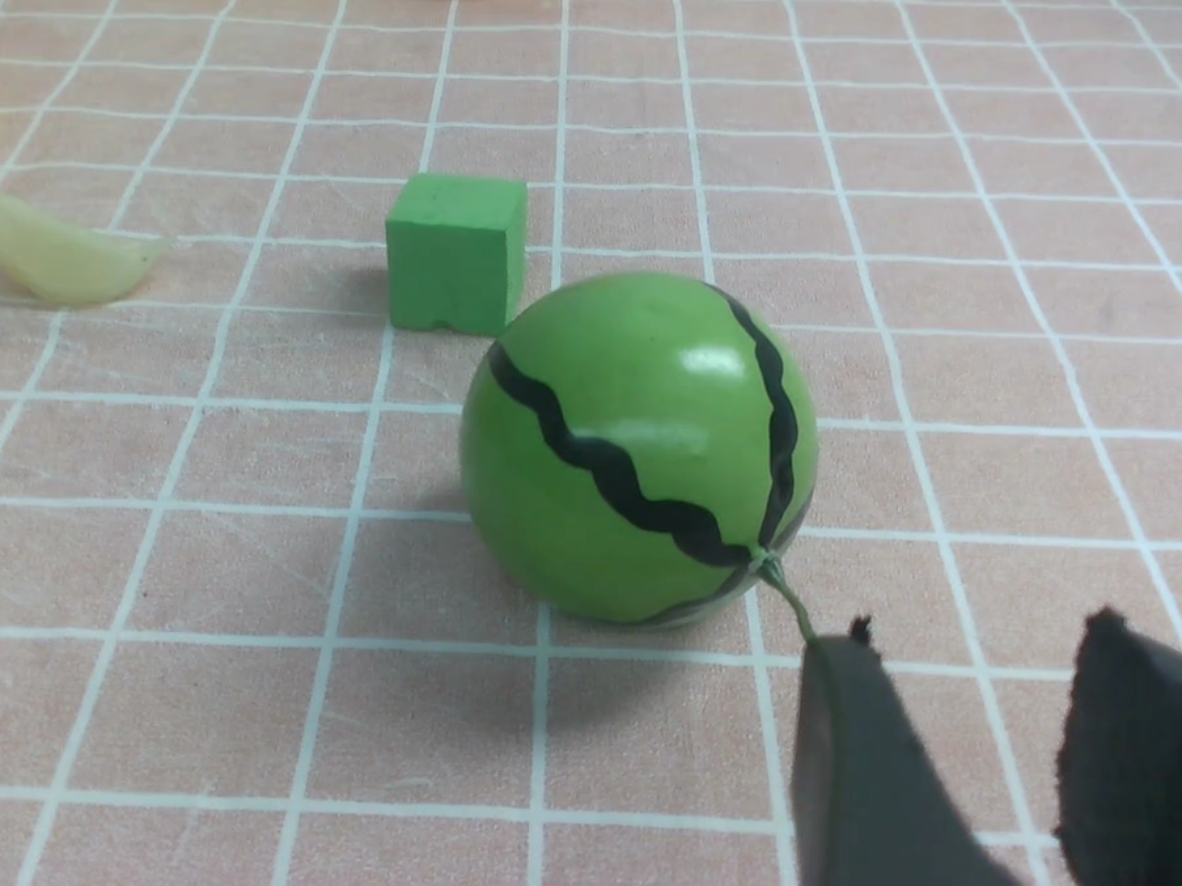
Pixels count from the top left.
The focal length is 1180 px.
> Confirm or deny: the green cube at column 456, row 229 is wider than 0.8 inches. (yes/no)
Yes.
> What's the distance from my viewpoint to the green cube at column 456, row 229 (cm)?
32.6 centimeters from the camera.
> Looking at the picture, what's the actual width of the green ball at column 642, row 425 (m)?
Around 0.070 meters across.
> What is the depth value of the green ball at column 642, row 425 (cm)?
Around 22.6 centimeters.
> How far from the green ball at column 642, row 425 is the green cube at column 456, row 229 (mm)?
Approximately 121 millimeters.
